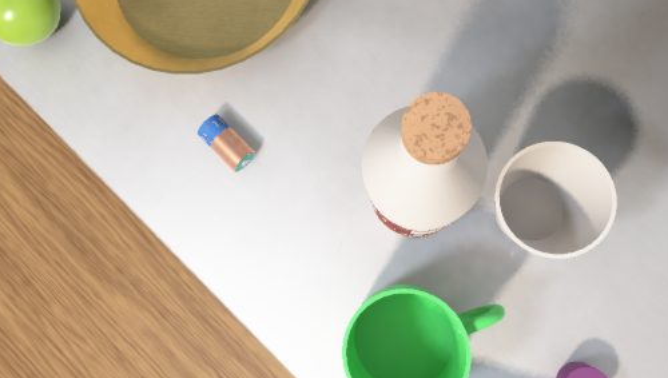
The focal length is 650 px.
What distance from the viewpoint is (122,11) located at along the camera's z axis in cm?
62.3

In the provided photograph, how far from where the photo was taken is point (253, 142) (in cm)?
60.1

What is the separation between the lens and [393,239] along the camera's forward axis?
22.83 inches

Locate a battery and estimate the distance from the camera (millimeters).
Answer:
(226, 143), 576 millimeters

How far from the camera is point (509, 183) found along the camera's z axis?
567 millimetres

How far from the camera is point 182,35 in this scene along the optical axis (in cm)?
61.5

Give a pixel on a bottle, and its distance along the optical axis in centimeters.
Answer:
(424, 176), 33.8 centimeters

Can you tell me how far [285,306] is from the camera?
582 mm

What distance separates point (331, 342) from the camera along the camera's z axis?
0.57 m

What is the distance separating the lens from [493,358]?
1.841 feet
